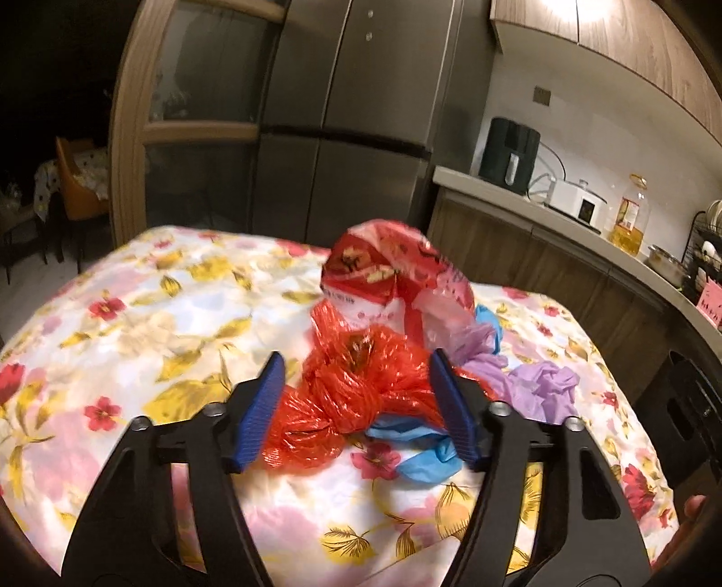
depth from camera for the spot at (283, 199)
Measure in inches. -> Maybe 38.6 in.
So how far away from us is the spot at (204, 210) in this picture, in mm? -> I'd estimate 1000 mm.
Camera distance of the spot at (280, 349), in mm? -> Roughly 203 mm.
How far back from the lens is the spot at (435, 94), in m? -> I'd estimate 0.575 m.
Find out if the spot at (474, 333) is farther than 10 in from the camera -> no
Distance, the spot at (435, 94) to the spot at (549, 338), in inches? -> Approximately 25.2 in.
